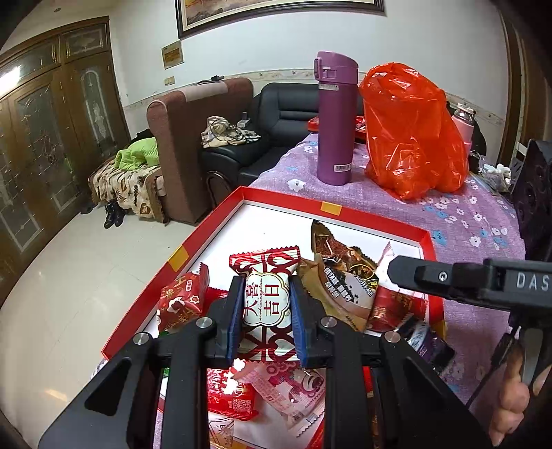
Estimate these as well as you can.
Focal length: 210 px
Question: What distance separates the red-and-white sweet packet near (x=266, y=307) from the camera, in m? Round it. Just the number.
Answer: 0.10

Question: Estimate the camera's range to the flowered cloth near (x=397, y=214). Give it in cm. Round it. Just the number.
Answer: 26

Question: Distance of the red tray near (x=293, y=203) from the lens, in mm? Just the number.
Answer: 273

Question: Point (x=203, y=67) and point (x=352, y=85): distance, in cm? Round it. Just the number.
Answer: 207

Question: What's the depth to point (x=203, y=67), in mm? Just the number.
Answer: 1609

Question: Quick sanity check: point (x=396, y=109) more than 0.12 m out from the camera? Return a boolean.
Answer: true

